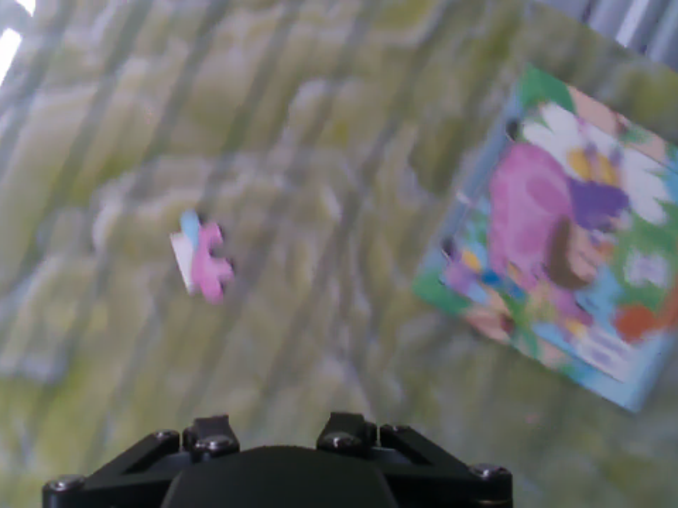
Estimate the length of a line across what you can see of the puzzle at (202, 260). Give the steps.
Physical span ≈ 5.6 cm
Endpoints: (188, 212), (216, 303)
Span in the image = √((216 − 188)² + (303 − 212)²) = 95 px
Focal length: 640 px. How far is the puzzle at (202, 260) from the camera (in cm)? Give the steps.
Depth = focal length × physical span ÷ span in the image = 640 × 5.6 ÷ 95 = 37.7 cm
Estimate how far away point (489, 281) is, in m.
0.38
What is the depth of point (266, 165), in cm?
37.9
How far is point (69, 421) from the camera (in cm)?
38.5
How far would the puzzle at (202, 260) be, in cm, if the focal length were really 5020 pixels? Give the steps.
Depth = focal length × physical span ÷ span in the image = 5020 × 5.6 ÷ 95 = 295.9 cm
